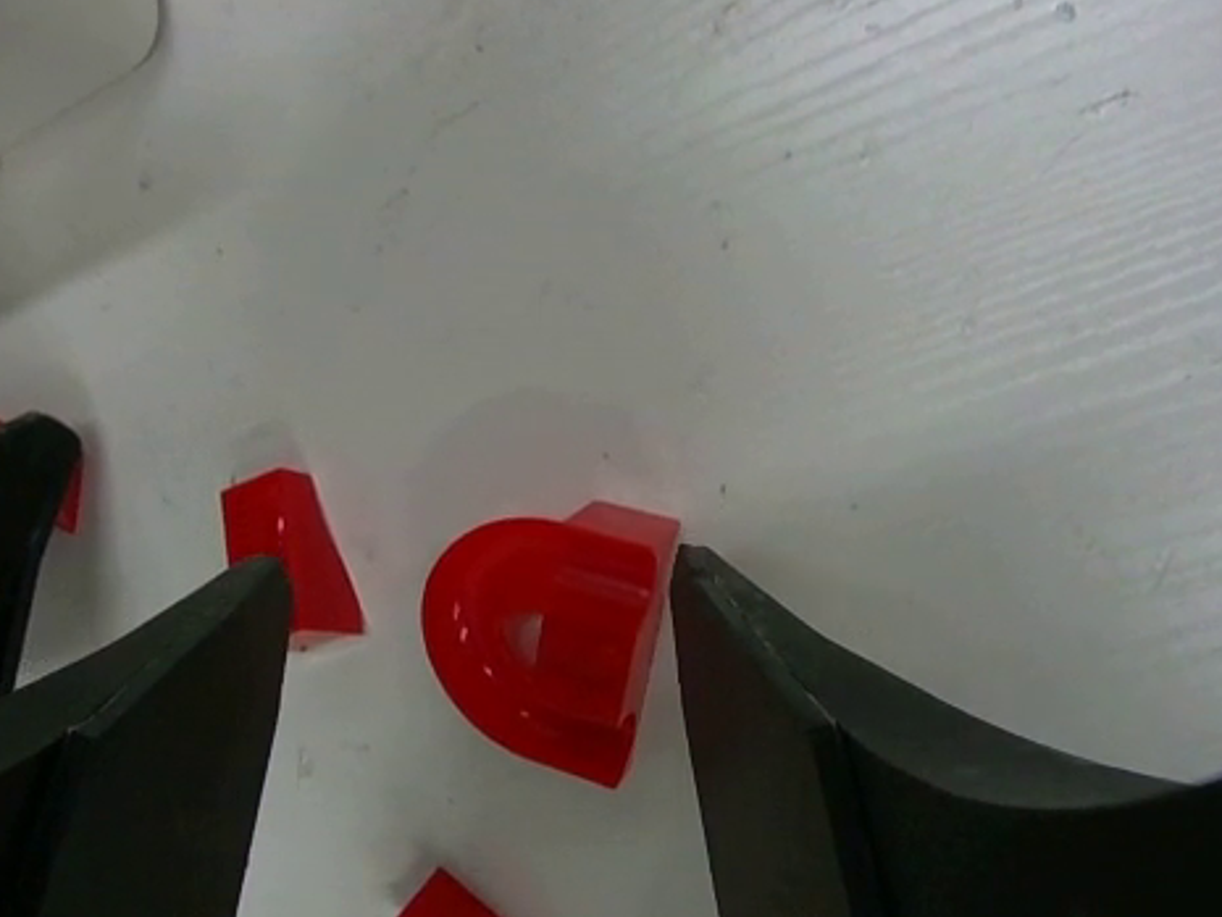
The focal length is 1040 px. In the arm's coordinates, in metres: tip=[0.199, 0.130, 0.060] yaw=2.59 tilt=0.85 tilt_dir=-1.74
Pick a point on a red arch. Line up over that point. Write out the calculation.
Red arch: at (537, 642)
Going straight down, the gripper lands at: (550, 535)
Gap right in the image ~ -0.007 m
Gap up in the image ~ -0.022 m
Image right, in the arm's axes = (cos(yaw), sin(yaw)) = (cos(2.59), sin(2.59)) = (-0.852, 0.524)
Image up, in the arm's axes = (-sin(yaw), cos(yaw)) = (-0.524, -0.852)
Move = gap right * image right + gap up * image up = -0.007 * (-0.852, 0.524) + (-0.022) * (-0.524, -0.852) = (0.017, 0.015) m
New position = tip + move = (0.199, 0.130) + (0.017, 0.015) = (0.216, 0.145) m
Length of the move = sqrt(0.017**2 + 0.015**2) = 0.023 m
Already lined up (within 0.02 m)? 0.023 >= 0.02, so no
